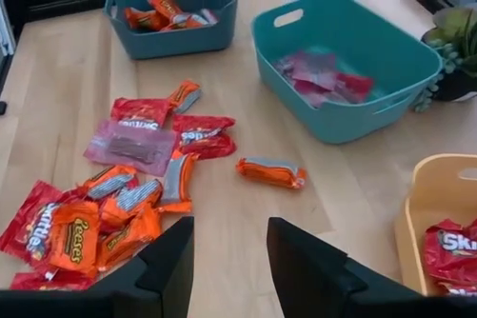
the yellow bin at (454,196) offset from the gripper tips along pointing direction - 16.2 cm.
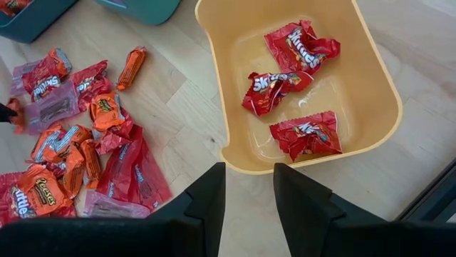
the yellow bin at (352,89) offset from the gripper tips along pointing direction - 13.9 cm.
